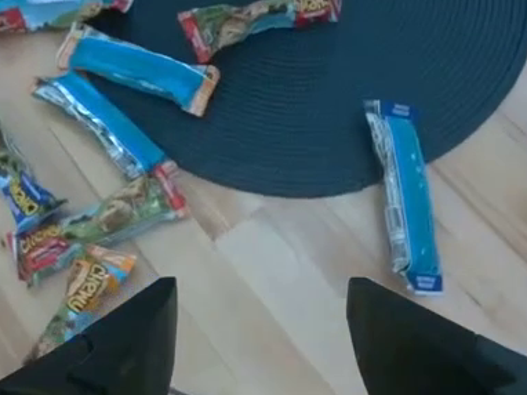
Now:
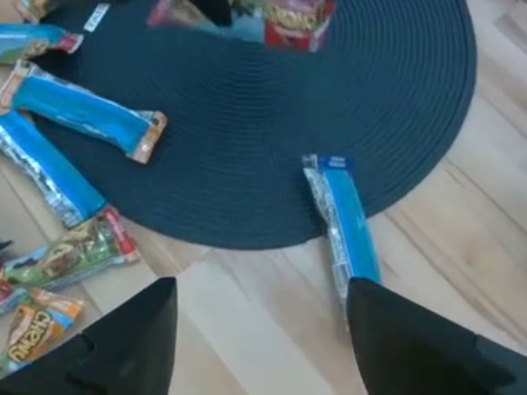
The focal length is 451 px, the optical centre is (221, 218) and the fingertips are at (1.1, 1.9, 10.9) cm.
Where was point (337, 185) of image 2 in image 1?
[398, 134]
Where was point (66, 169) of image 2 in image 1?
[125, 124]
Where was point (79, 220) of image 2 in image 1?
[140, 172]
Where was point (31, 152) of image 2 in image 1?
[91, 109]
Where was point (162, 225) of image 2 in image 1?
[218, 176]
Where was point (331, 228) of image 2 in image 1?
[389, 175]
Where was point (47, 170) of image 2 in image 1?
[108, 125]
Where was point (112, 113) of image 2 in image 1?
[167, 68]
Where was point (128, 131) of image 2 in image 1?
[184, 85]
